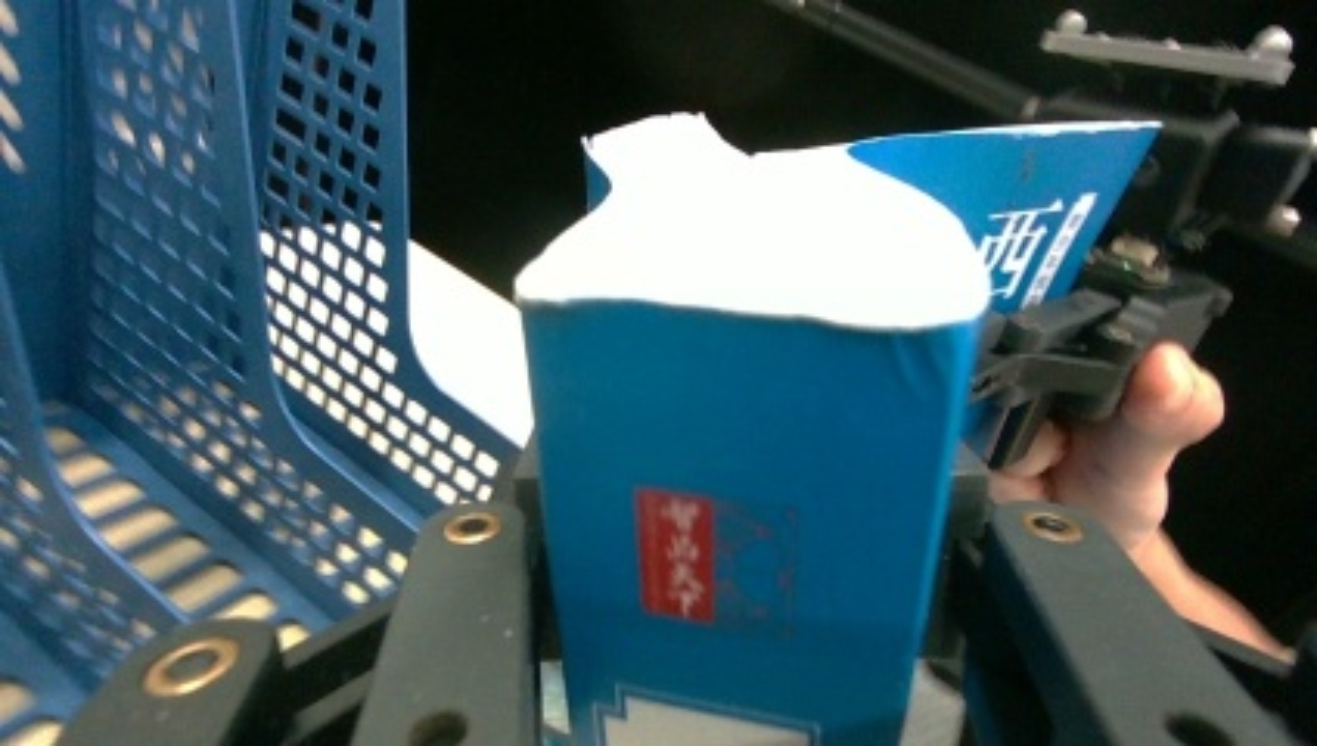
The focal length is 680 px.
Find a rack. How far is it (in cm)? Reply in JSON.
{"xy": [187, 312], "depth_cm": 30.1}
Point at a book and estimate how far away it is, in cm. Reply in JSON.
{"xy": [747, 514], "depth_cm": 6.6}
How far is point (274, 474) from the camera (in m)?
0.310
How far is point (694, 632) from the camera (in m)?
0.075
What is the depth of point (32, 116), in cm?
28.3
